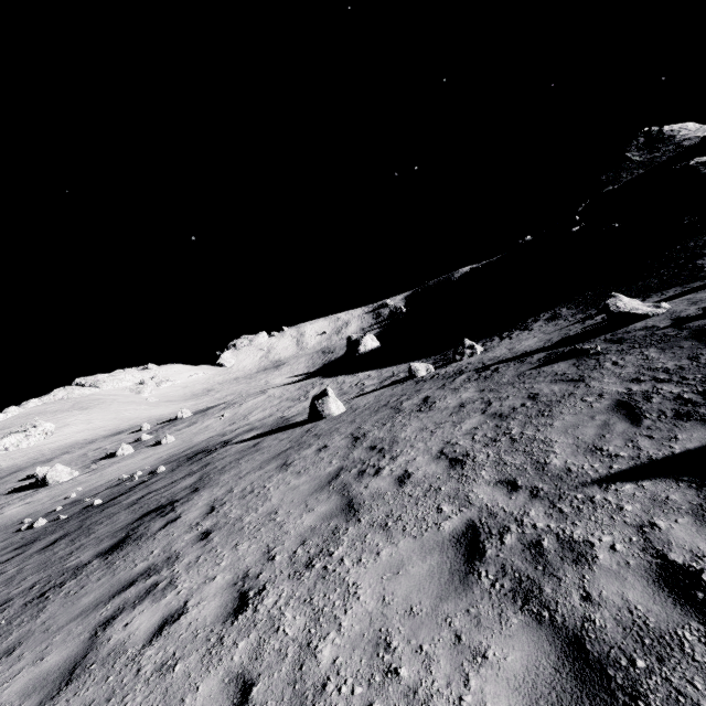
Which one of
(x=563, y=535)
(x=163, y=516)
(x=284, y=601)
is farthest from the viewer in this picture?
(x=163, y=516)

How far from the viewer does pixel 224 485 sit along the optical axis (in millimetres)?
9906

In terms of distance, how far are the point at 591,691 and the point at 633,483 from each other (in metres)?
2.66

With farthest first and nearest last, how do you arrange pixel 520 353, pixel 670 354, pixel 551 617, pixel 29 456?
pixel 29 456, pixel 520 353, pixel 670 354, pixel 551 617

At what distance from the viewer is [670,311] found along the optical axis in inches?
439

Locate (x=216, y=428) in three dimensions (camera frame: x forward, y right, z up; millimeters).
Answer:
(28719, -11084, -6148)

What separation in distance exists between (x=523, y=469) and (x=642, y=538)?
1996 mm

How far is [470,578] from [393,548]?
1.17 m

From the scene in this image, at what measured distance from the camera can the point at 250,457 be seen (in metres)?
12.6

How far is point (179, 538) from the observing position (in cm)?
729

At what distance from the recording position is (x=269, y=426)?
19.8 meters

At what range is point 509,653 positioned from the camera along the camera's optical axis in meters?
3.00

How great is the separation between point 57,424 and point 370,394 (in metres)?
72.6

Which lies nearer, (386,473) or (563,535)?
(563,535)

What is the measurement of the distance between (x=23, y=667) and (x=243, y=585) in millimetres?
3004

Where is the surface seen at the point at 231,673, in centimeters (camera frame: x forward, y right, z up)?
(364, -126, -331)

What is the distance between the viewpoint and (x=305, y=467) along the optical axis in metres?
9.23

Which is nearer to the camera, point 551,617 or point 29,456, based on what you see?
point 551,617

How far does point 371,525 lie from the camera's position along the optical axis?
548 cm

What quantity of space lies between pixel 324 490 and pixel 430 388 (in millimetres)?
7294

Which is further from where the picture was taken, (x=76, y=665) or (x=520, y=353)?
(x=520, y=353)

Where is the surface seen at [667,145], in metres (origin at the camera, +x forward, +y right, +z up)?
(43.50, 38.81, 25.62)

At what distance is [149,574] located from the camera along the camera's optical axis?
245 inches
